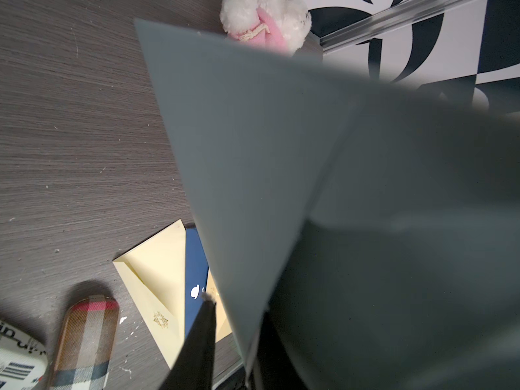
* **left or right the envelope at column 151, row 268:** left
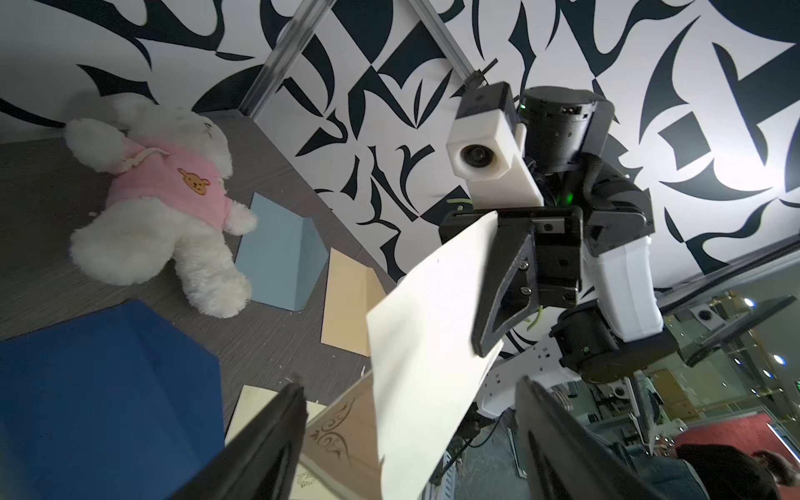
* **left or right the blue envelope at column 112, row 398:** left
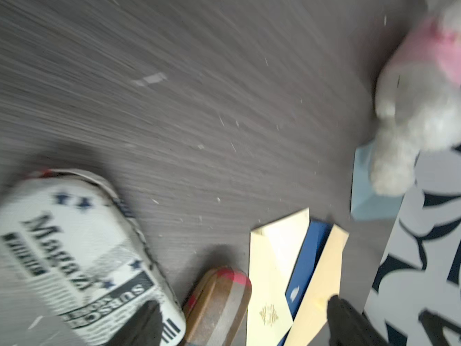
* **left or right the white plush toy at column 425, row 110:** right
